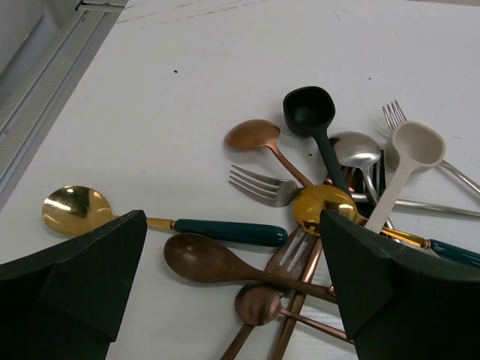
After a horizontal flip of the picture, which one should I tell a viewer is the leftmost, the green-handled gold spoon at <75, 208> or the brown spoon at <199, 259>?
The brown spoon.
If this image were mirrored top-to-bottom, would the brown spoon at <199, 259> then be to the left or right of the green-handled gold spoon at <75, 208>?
Right.
